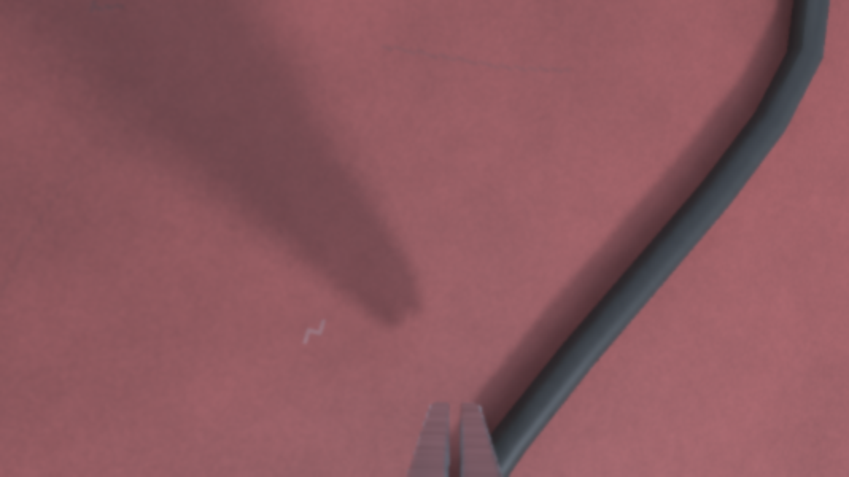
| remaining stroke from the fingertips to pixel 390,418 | 0.7 cm |
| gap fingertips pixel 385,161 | 4.4 cm |
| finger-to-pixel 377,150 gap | 4.6 cm |
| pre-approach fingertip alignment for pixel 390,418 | 1.1 cm left, then 0.7 cm down |
